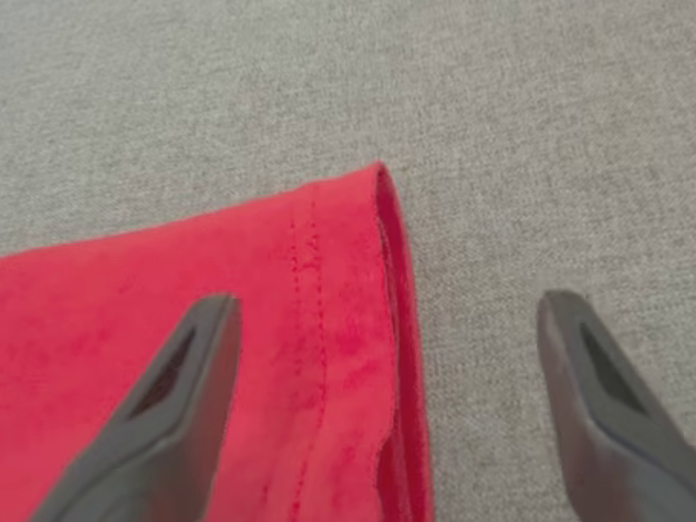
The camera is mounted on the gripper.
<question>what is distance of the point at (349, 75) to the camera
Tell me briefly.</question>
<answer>From where the picture was taken, the point at (349, 75) is about 194 mm away.</answer>
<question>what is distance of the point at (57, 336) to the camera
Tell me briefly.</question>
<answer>From where the picture was taken, the point at (57, 336) is about 151 mm away.</answer>
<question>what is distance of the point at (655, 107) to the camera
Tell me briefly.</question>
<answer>From where the picture was taken, the point at (655, 107) is about 157 mm away.</answer>
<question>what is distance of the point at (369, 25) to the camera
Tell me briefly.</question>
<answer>From where the picture was taken, the point at (369, 25) is about 207 mm away.</answer>
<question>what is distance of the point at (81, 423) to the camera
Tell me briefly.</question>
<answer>From where the picture was taken, the point at (81, 423) is about 140 mm away.</answer>
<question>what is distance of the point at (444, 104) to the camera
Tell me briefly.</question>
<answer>From where the picture was taken, the point at (444, 104) is about 177 mm away.</answer>
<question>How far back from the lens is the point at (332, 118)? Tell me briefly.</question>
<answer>In camera coordinates, the point at (332, 118) has a depth of 185 mm.</answer>
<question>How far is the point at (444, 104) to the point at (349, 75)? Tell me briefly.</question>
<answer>Going straight from the point at (444, 104) to the point at (349, 75) covers 30 mm.</answer>
